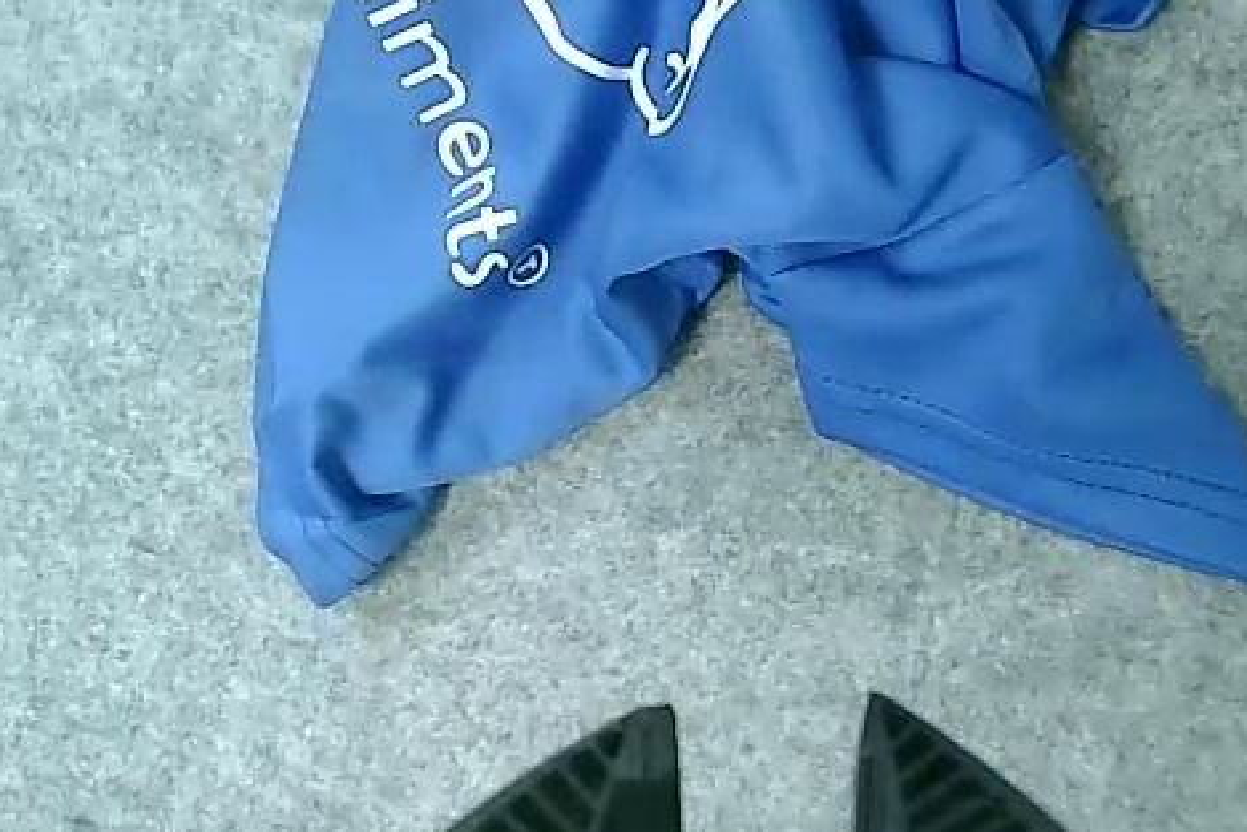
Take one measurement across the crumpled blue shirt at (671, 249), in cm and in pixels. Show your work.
True size ≈ 20.7 cm
Edges: (269, 249), (1126, 249)
Size in pixels = 1126 - 269 = 857 px
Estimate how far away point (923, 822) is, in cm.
11.2
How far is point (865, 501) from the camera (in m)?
0.285
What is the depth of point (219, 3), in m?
0.339
